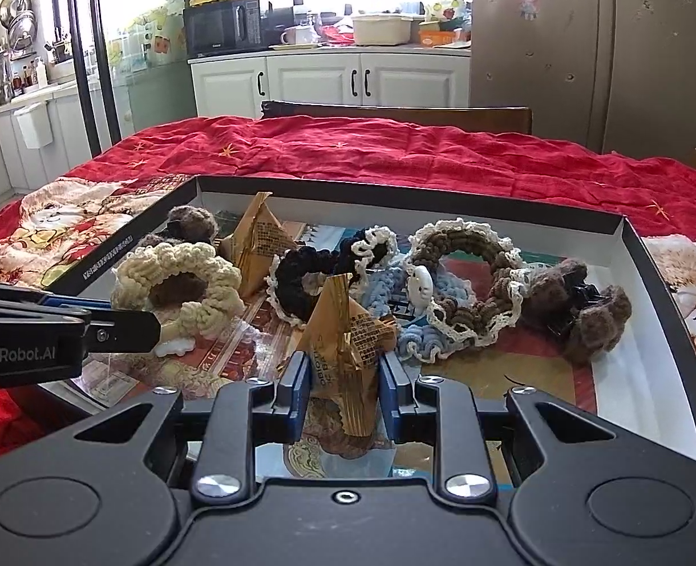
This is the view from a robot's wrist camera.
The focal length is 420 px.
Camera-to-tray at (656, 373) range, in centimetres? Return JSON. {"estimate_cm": 15.9}
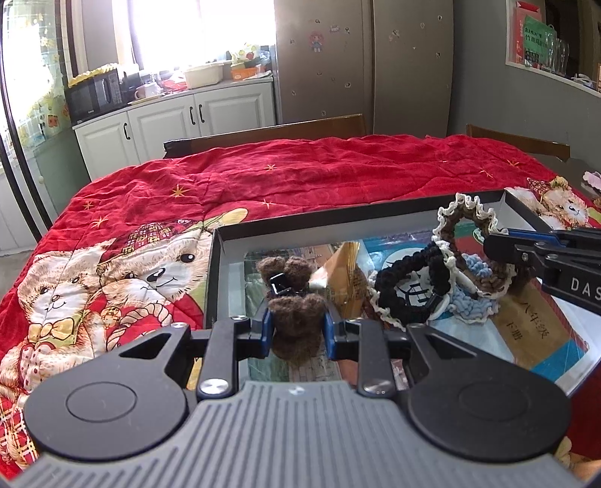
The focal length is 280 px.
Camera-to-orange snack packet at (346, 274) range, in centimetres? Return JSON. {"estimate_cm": 17.2}
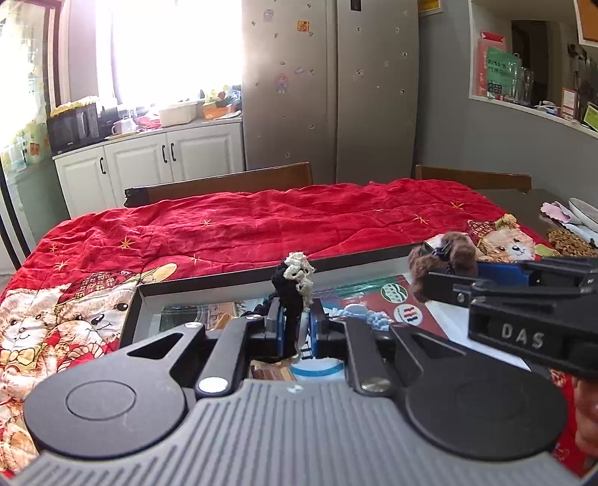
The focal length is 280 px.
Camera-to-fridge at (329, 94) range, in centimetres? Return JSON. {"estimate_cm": 119.2}
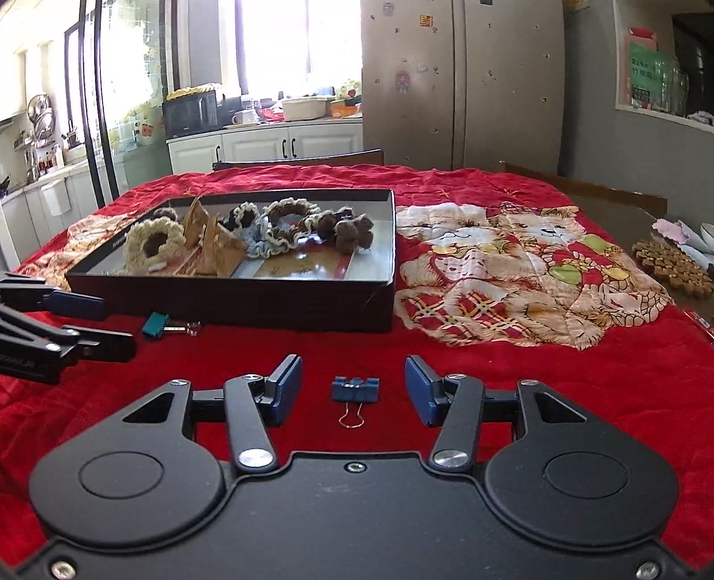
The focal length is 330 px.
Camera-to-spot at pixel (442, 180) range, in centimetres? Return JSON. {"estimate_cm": 56.5}
